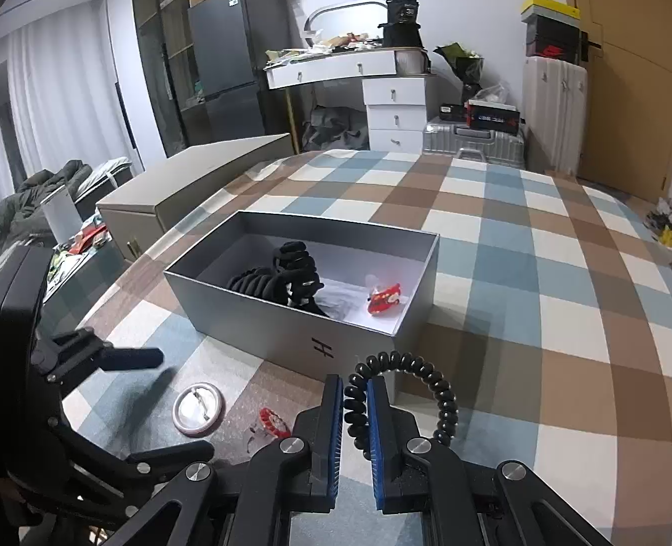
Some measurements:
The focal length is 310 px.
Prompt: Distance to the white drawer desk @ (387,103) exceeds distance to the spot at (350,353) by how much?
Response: 133 cm

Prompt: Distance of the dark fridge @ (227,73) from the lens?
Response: 168 cm

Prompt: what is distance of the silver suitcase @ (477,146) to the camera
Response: 120 cm

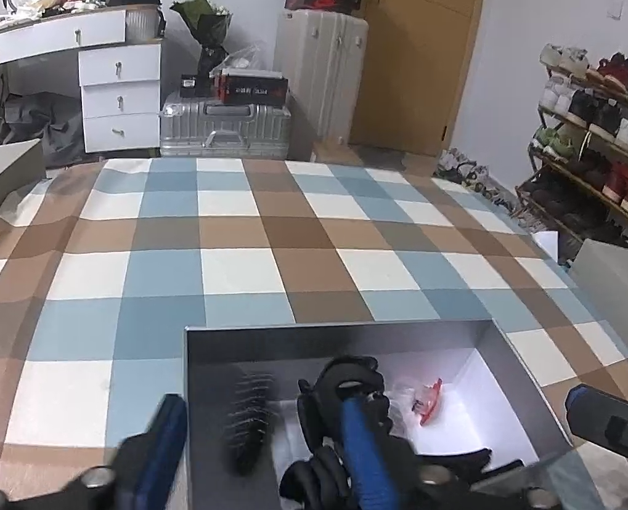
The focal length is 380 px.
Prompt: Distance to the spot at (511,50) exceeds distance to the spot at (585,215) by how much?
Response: 44 cm

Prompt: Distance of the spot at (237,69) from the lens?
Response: 132 cm

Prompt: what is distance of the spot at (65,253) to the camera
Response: 29 cm

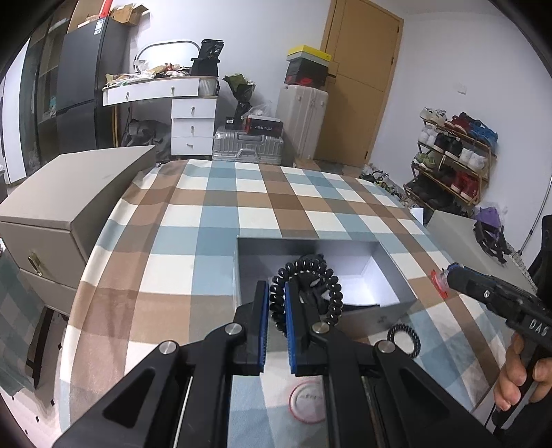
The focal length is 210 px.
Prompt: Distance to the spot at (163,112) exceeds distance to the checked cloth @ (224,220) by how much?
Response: 122 cm

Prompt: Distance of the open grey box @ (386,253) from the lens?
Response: 24 cm

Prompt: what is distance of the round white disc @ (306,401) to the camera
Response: 15 cm

